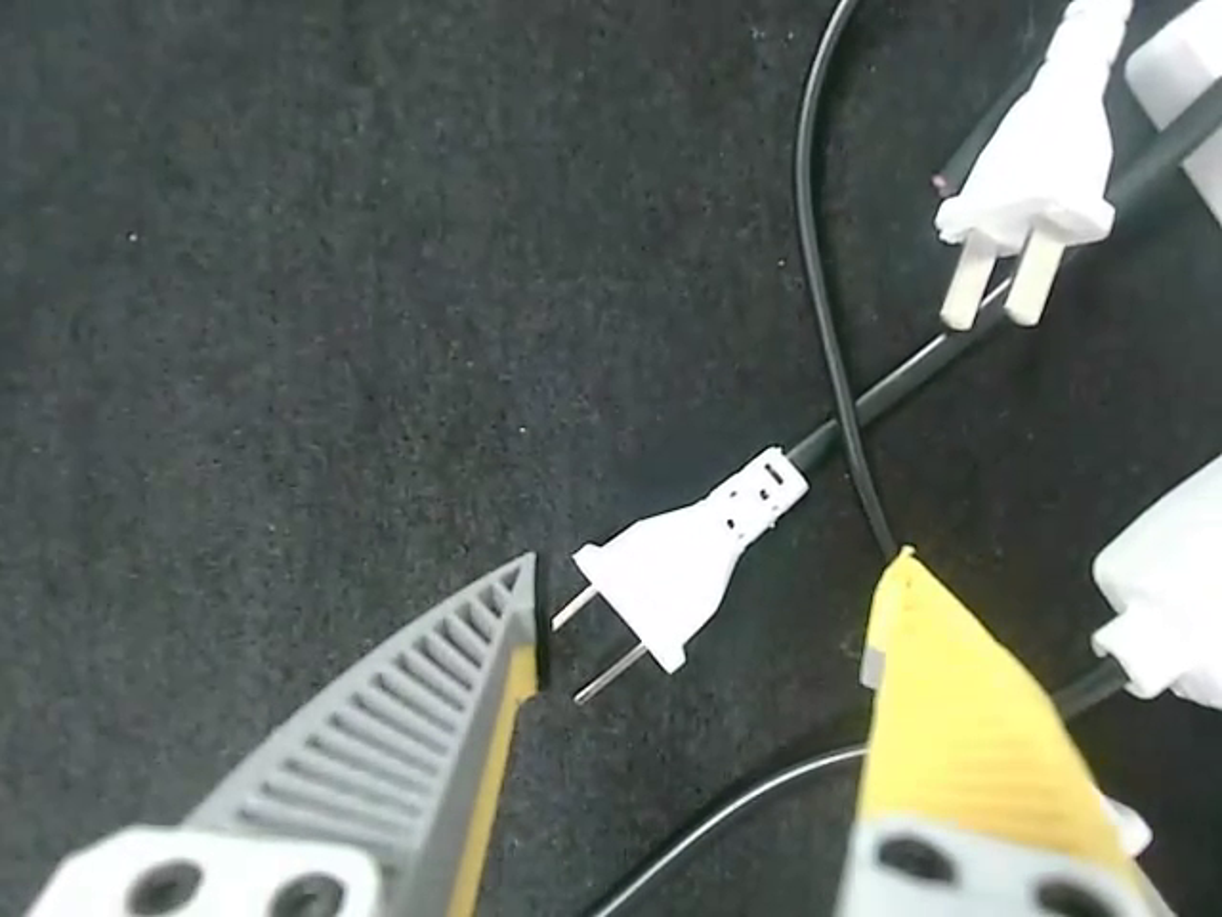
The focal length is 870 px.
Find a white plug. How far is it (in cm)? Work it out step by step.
Pixel: (1028, 199)
Opposite edges: (995, 135), (1114, 211)
Apparent size = sqrt((1114 - 995)^2 + (211 - 135)^2) = 141 px
Physical size: about 2.1 cm
Depth = focal length * physical size / apparent size = 870 * 2.1 / 141 = 13.0 cm
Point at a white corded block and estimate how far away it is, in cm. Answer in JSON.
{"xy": [1173, 67], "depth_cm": 12.9}
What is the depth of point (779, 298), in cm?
14.6
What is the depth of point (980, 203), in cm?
13.3
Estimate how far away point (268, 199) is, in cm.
14.9
